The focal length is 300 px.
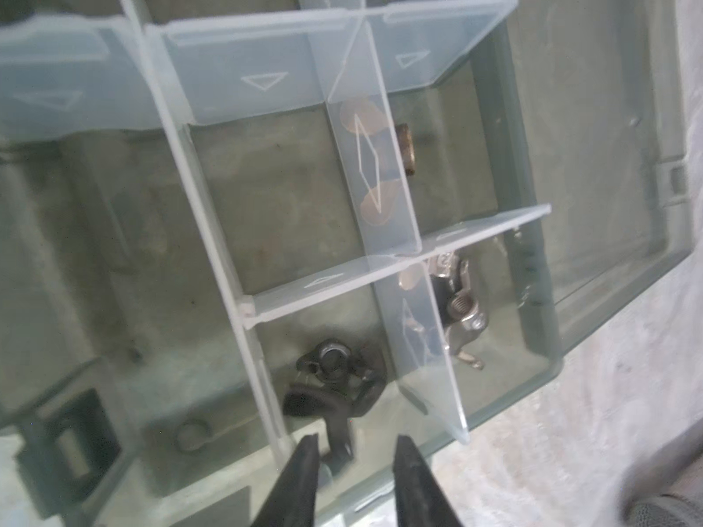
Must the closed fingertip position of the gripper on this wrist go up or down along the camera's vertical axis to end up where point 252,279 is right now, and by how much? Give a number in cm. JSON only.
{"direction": "up", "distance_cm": 4.9}

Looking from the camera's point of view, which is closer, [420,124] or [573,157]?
[420,124]

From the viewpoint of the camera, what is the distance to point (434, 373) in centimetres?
11.9

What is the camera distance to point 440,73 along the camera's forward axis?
0.15 meters

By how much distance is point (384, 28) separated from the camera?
0.10m

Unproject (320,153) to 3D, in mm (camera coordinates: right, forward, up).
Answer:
(-15, 145, 49)

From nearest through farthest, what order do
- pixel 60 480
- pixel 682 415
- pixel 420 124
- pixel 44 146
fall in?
pixel 60 480 → pixel 44 146 → pixel 420 124 → pixel 682 415

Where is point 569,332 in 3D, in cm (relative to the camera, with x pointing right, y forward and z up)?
(15.6, 20.7, -4.6)

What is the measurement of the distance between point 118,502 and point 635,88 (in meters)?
0.39

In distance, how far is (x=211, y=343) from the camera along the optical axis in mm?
131

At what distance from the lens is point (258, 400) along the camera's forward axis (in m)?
0.09

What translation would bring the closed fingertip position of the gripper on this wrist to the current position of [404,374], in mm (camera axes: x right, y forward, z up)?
(28, 61, 1)

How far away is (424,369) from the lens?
0.13 m

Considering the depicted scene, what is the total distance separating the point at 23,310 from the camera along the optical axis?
111mm

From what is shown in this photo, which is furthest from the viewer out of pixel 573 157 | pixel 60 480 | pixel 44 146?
pixel 573 157

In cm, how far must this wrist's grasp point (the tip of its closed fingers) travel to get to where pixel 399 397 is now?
6.9

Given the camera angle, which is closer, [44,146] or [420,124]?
[44,146]

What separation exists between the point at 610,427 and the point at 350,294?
244mm

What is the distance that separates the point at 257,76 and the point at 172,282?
84mm

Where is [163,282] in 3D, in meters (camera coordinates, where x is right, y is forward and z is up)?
(-0.080, 0.125, -0.008)

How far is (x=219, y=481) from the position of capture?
0.13m

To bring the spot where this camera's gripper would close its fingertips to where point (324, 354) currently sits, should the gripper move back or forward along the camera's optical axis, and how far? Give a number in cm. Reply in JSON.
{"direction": "forward", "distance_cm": 5.4}

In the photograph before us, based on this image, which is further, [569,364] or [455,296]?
[569,364]

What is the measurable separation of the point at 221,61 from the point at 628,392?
13.22 inches

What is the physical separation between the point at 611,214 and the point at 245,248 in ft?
0.83

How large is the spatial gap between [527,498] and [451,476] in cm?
7.1

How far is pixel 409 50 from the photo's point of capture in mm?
121
